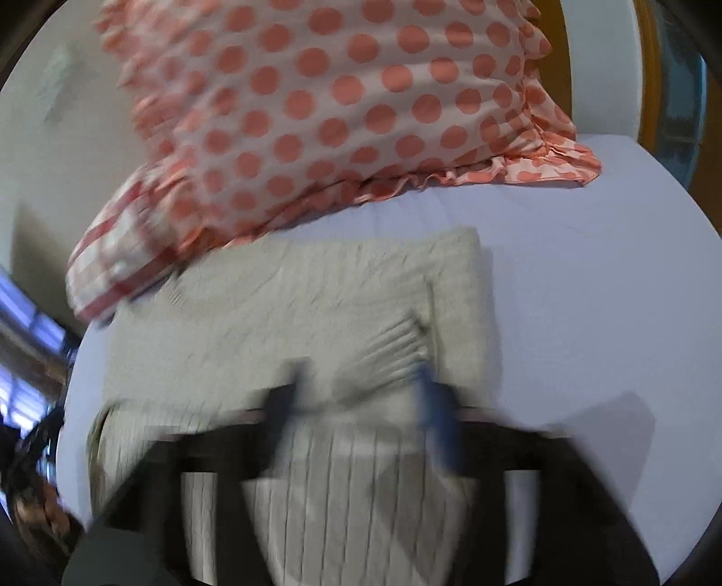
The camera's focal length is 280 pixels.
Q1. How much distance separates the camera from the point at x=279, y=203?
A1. 28.3 cm

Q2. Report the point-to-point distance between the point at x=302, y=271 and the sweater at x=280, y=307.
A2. 3.9 cm

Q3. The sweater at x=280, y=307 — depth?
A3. 23.9 cm

